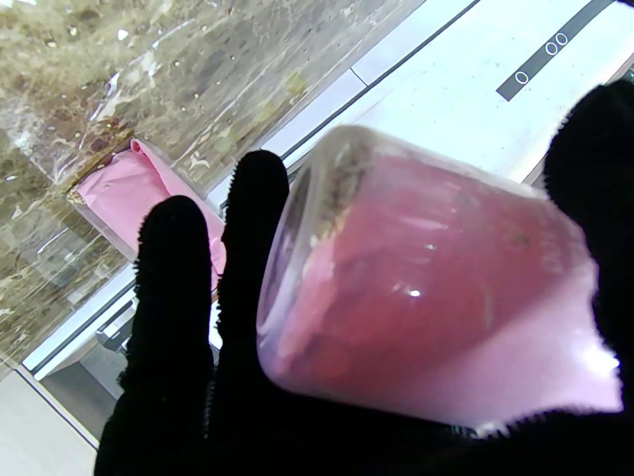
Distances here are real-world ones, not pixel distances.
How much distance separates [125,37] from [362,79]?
574 mm

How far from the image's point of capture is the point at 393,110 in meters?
0.67

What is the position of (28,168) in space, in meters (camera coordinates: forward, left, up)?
(0.183, 0.138, 0.033)

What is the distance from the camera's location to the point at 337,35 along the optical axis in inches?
14.24

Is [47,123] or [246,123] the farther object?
[246,123]

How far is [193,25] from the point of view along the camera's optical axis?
18.7 centimetres

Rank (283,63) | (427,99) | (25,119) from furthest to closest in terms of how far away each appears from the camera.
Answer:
(427,99), (283,63), (25,119)

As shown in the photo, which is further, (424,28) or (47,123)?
(424,28)

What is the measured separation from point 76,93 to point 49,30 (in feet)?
0.13

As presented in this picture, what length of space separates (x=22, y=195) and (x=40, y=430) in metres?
0.52

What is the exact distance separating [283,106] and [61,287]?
298 mm

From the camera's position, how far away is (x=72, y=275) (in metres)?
0.36

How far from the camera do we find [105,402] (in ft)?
1.87

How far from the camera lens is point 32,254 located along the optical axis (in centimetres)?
25.9

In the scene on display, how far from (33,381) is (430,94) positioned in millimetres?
808

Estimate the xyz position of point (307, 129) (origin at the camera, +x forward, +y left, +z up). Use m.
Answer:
(0.640, 0.015, 0.192)

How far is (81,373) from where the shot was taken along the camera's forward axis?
1.873 feet

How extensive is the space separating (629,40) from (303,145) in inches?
31.49

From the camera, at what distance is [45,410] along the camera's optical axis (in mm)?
553

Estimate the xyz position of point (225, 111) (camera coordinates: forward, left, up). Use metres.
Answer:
(0.311, 0.076, 0.107)

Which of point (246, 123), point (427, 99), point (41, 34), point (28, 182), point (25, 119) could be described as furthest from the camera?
point (427, 99)

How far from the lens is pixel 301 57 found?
34.3 cm

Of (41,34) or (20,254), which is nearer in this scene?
(41,34)
